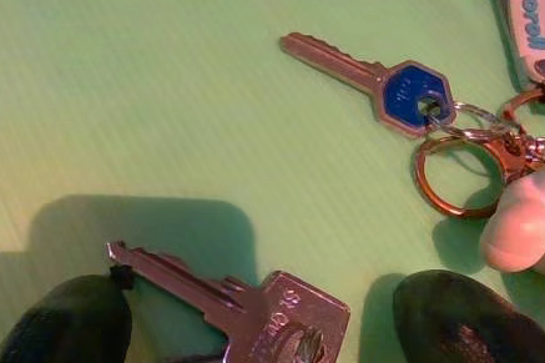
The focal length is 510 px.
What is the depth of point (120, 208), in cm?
11.8
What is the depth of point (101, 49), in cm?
13.6
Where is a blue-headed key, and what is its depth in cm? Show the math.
Position in the image: (408, 90)
Endpoints: (285, 35), (453, 119)
Apparent size = √((453 − 285)² + (119 − 35)²) = 188 px
Actual size ≈ 5.2 cm
Distance = focal length × actual size ÷ apparent size = 510 × 5.2 ÷ 188 = 14.1 cm
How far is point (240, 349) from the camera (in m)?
0.103
